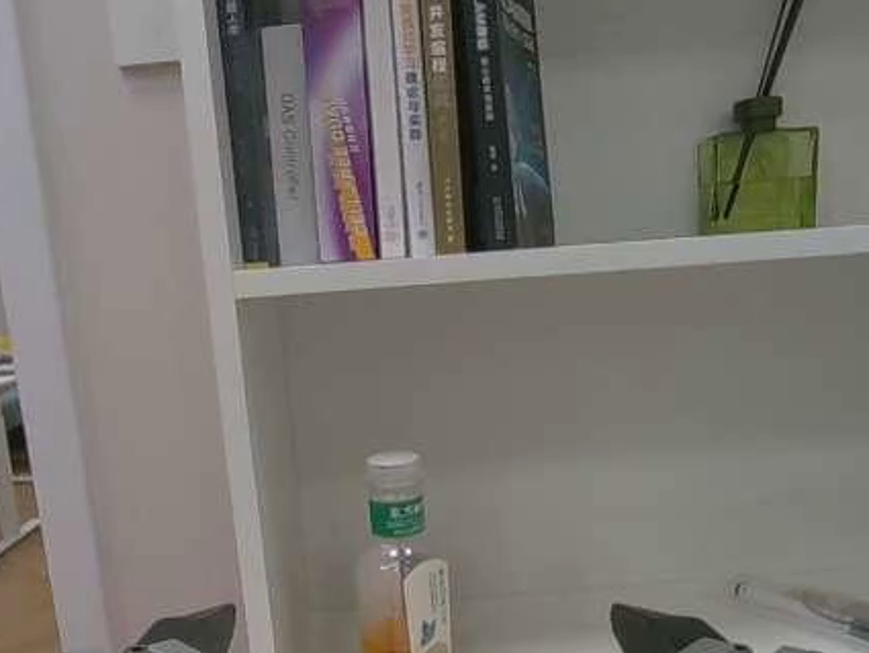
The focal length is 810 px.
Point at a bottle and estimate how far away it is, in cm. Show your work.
Location: (769, 193)
Endpoints: (698, 167), (816, 163)
Size in the image = sqrt((816 - 698)^2 + (167 - 163)^2) = 118 px
Physical size ≈ 9.8 cm
Distance from the camera = focal length * physical size / size in the image = 810 * 9.8 / 118 = 67.3 cm
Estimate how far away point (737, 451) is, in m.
0.796
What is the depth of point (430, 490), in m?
0.799
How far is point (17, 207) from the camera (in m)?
0.742
